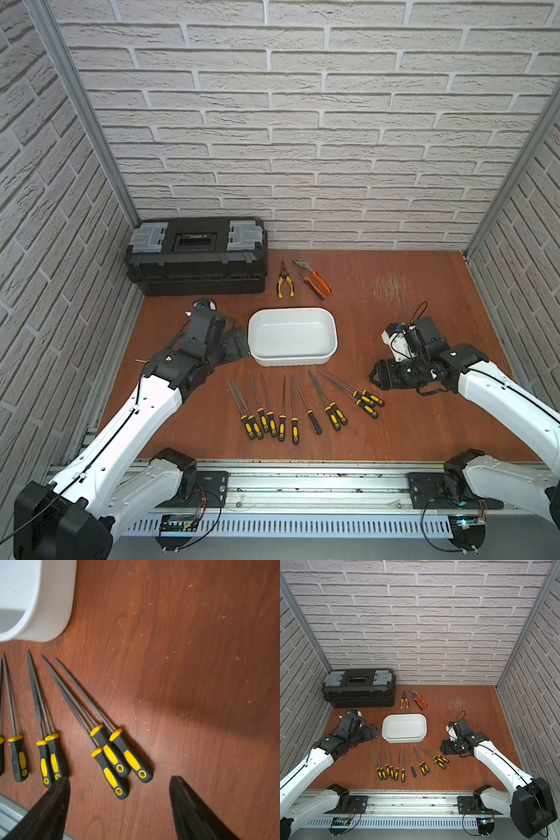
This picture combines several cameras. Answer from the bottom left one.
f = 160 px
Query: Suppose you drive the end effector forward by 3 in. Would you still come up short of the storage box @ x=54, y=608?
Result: Yep.
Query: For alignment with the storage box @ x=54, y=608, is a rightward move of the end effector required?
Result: Nope.
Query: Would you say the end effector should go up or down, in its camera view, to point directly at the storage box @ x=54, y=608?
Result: Up, toward the storage box @ x=54, y=608.
